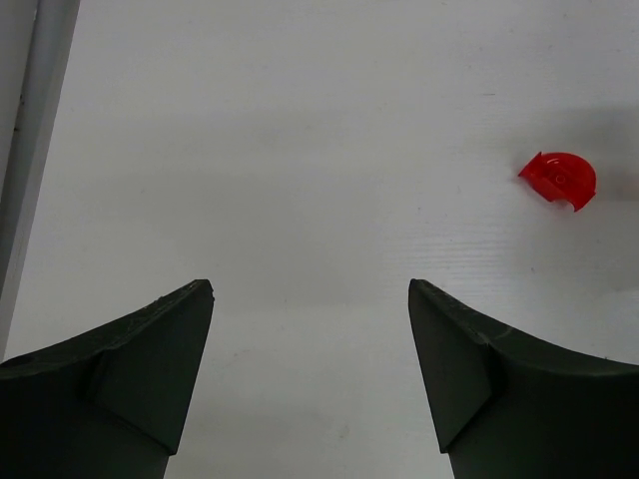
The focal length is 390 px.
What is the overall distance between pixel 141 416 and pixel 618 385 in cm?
9.5

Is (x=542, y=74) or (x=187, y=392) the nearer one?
(x=187, y=392)

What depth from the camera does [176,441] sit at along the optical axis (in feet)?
0.380

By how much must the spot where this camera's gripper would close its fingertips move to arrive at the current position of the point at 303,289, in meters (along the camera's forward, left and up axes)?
(0.150, 0.009, -0.018)

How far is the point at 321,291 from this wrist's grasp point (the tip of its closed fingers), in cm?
14.9

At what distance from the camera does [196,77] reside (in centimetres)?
36.0

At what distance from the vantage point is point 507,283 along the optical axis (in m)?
0.282

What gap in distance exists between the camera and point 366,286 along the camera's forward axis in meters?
0.294

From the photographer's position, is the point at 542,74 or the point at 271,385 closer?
the point at 271,385

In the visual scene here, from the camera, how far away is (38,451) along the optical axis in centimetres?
6.3

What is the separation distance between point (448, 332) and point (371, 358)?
0.190 meters

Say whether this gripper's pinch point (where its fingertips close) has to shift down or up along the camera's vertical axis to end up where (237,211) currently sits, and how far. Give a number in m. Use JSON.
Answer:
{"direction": "up", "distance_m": 0.044}

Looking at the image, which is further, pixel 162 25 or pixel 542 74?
pixel 162 25

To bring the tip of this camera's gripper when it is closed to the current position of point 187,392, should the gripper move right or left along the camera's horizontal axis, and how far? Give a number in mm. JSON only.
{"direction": "left", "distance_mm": 37}

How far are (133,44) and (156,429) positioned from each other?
0.396 m

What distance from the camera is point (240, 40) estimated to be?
1.194 feet

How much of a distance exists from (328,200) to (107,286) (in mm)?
196

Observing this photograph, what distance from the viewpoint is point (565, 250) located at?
282 millimetres

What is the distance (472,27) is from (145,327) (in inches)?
14.35

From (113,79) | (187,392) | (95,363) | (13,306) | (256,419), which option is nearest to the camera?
(95,363)

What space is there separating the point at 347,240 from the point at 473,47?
0.201 m

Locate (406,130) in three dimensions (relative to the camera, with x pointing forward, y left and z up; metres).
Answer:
(0.321, -0.069, 0.095)

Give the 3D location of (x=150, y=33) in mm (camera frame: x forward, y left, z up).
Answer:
(380, 169, 208)

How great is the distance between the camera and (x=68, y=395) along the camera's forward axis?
67mm

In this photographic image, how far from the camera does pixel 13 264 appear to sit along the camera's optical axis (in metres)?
0.340

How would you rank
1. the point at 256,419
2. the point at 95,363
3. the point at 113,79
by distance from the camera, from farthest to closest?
the point at 113,79, the point at 256,419, the point at 95,363

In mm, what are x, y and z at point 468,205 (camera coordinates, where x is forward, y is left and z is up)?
(299, -112, 31)
